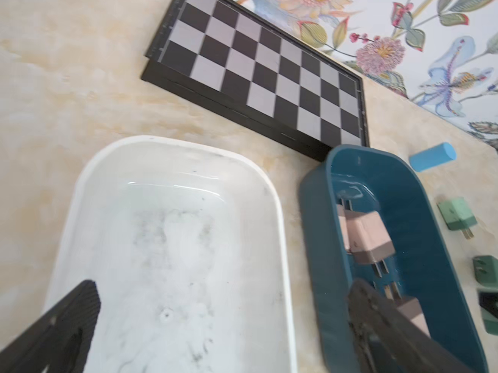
Query: Please find the distance between the scuffed white tub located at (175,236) and the gripper's fingertips.
1: 2.9 inches 2: 1.4 inches 3: 0.7 inches 4: 6.1 inches
Result: 4
